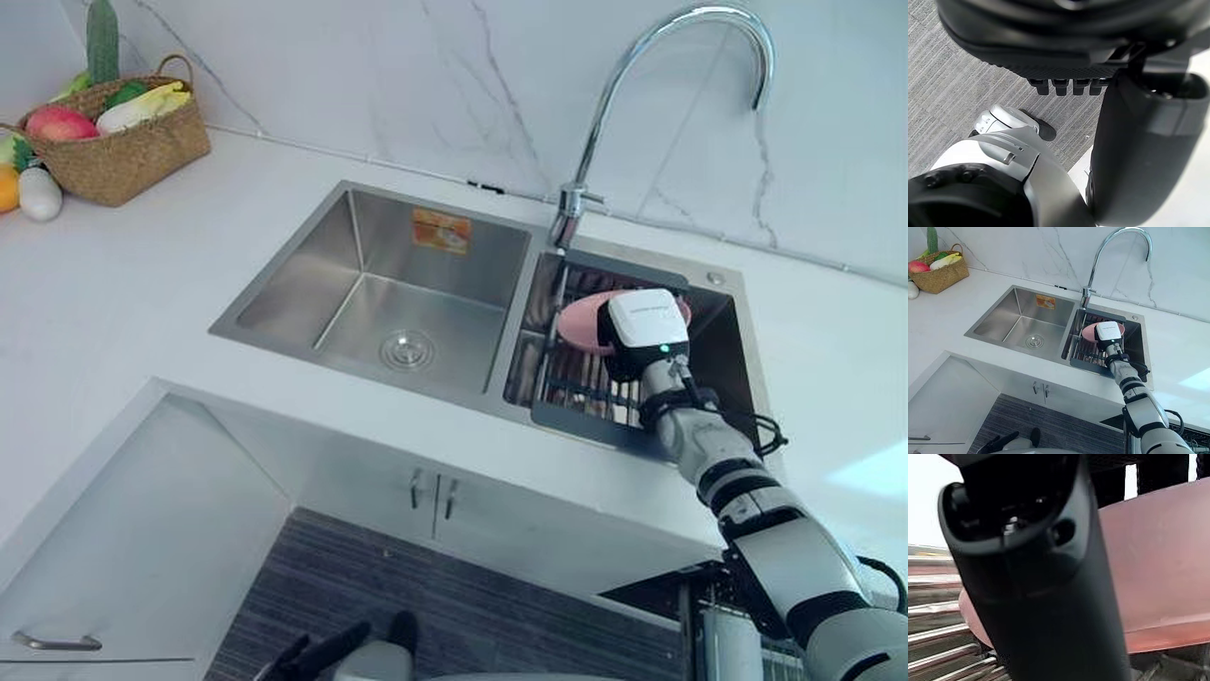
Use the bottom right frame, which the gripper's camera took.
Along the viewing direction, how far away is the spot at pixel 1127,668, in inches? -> 2.7 in
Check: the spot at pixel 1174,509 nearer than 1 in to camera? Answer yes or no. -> no
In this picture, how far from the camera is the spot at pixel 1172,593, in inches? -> 3.0 in
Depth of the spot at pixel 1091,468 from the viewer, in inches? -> 3.2 in
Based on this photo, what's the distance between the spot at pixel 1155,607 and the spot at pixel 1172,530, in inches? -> 0.7 in
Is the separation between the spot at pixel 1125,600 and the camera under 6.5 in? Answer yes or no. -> yes
